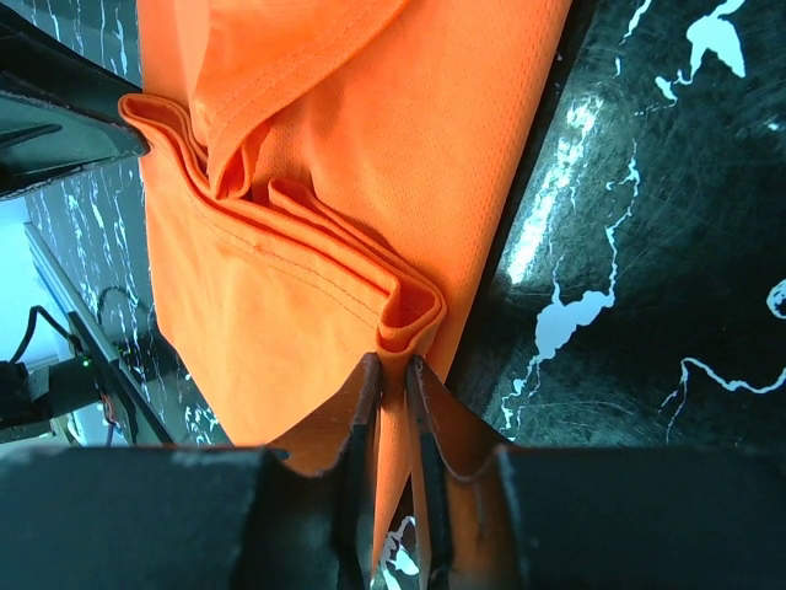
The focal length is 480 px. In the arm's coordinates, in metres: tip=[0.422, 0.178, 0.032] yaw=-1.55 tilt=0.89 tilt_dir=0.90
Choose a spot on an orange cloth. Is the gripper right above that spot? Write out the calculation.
Orange cloth: at (337, 140)
Going straight down, the gripper lands at: (392, 363)
Offset right in the picture ≈ -0.041 m
Offset up in the picture ≈ 0.064 m
Picture right, in the arm's axes = (cos(yaw), sin(yaw)) = (cos(-1.55), sin(-1.55)) = (0.021, -1.000)
Picture up, in the arm's axes = (-sin(yaw), cos(yaw)) = (1.000, 0.021)
Move = offset right × picture right + offset up × picture up = -0.041 × (0.021, -1.000) + 0.064 × (1.000, 0.021) = (0.063, 0.042) m
Target = tip + move = (0.422, 0.178) + (0.063, 0.042) = (0.485, 0.220) m
Distance to move = √(0.063² + 0.042²) = 0.076 m
Lined up (within 0.02 m)? 0.076 ≥ 0.02, so no
